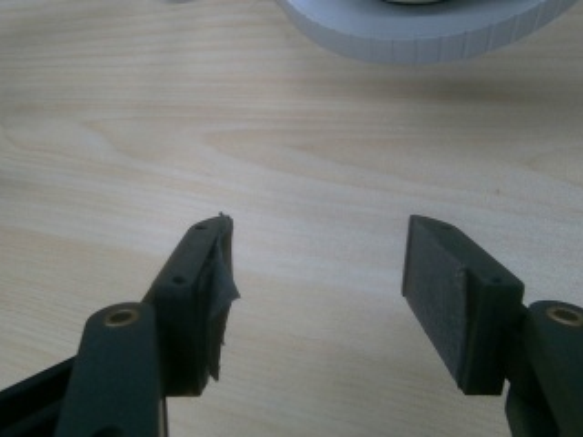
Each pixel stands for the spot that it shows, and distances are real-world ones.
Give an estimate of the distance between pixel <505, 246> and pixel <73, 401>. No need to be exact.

0.14 m

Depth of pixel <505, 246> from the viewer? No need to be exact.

0.15 m

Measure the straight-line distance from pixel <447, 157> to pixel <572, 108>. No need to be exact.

0.05 m

